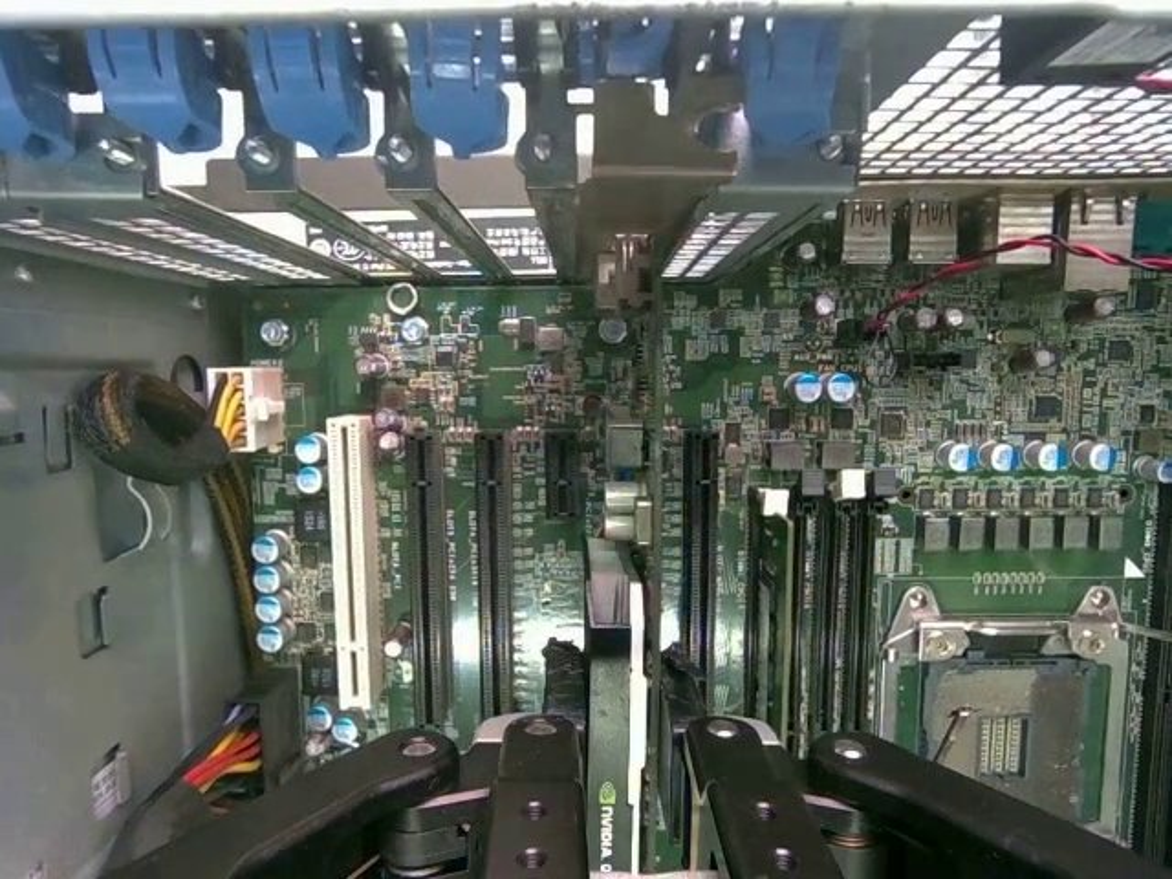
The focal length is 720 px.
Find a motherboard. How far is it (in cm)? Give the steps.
Position in the image: (889, 531)
Endpoints: (255, 491), (1153, 558)
Size in pixels = sqrt((1153 - 255)**2 + (558 - 491)**2) = 900 px
Actual size ~ 27.3 cm
Depth = focal length * actual size / size in pixels = 720 * 27.3 / 900 = 21.8 cm
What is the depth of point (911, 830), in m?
0.090
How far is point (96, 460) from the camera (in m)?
0.162
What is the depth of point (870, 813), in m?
0.093
